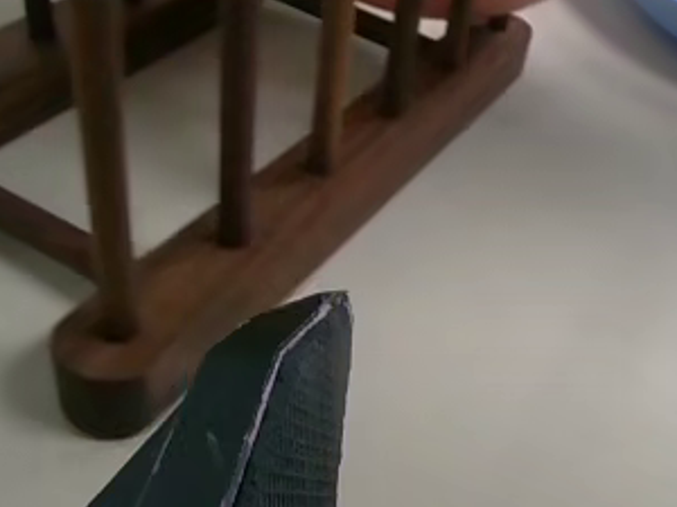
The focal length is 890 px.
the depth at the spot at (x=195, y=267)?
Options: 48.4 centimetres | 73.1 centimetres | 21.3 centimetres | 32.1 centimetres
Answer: 21.3 centimetres
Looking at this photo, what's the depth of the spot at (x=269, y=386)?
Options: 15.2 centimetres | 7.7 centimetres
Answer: 7.7 centimetres
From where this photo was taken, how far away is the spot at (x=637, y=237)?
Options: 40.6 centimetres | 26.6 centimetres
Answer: 26.6 centimetres
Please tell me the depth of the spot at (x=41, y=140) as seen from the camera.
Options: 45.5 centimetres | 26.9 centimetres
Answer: 26.9 centimetres
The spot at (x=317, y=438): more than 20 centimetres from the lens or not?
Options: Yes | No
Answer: No
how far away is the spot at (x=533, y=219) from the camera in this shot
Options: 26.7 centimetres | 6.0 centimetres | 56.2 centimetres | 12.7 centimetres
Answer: 26.7 centimetres
